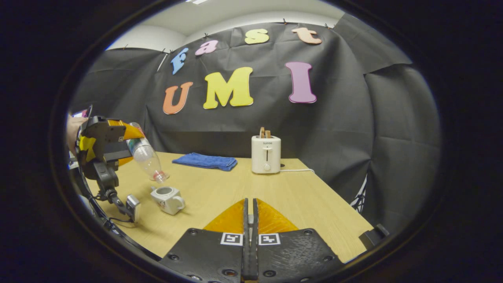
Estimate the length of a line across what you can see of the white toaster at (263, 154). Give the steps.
Physical span ≈ 12.3 cm
Opposite edges: (251, 154), (280, 154)
Span in pixels = 280 - 251 = 29 px
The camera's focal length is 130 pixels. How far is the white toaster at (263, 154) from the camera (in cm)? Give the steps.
Distance from the camera = focal length · physical span / span in pixels = 130 · 12.3 / 29 = 55.1 cm
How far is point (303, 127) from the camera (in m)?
0.68
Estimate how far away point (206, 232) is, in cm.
6.6
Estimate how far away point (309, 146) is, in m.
0.69
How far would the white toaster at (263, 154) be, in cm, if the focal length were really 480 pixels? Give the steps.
Distance from the camera = focal length · physical span / span in pixels = 480 · 12.3 / 29 = 203.6 cm
